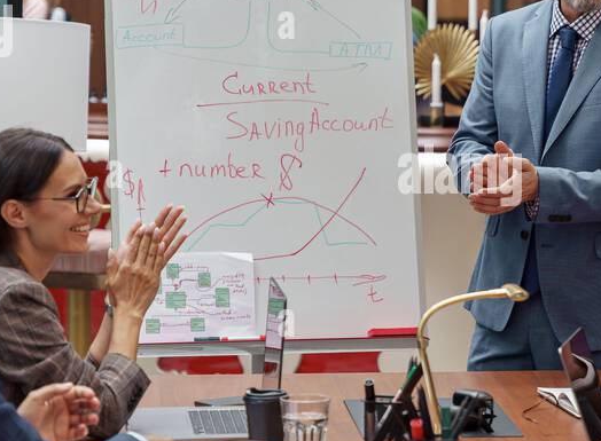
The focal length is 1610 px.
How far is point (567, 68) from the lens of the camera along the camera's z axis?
3.69 meters

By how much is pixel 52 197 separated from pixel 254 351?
914 mm

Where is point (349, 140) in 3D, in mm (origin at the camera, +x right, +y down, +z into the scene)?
(116, -191, 3833)

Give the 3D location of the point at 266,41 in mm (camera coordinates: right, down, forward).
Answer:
(-79, -423, 3832)

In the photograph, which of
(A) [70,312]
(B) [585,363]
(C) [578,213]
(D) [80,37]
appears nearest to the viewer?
(B) [585,363]

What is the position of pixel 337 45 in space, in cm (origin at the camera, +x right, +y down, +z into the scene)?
(9, -42, 385)

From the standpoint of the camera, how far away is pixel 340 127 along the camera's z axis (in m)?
3.83

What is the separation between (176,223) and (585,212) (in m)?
0.94

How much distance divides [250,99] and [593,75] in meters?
0.80

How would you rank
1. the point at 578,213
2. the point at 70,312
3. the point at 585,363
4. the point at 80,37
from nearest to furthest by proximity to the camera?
the point at 585,363 < the point at 578,213 < the point at 80,37 < the point at 70,312

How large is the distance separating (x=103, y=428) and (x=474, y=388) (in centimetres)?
84

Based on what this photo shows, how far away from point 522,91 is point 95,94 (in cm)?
678

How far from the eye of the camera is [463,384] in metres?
3.38

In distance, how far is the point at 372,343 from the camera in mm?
3840

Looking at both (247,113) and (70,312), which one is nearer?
(247,113)

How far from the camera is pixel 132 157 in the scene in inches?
147

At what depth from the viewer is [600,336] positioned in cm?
355

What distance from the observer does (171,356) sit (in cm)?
377

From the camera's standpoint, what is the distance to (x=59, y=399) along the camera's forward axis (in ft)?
8.51

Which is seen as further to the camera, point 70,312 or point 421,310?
point 70,312

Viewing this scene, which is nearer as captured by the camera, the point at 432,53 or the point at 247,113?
the point at 247,113

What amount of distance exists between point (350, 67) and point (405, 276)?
52 centimetres

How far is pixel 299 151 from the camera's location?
3.81 m
